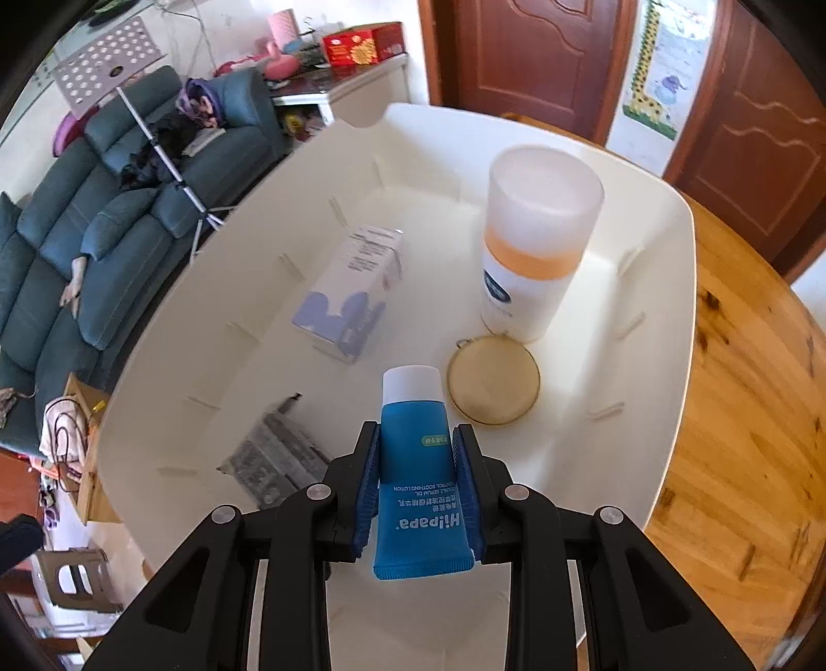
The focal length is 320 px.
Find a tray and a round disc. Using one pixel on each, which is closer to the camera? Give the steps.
Tray: pixel (666, 393), depth ~ 9.7 cm
Round disc: pixel (493, 380), depth ~ 16.9 cm
Comparison: 9.7 < 16.9
Answer: tray
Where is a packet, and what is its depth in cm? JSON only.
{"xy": [271, 460], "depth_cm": 14.6}
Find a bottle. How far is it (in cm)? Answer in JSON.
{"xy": [535, 248], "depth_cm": 10.9}
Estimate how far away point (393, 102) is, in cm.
123.5
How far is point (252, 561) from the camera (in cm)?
6.1
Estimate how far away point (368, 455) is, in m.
0.10
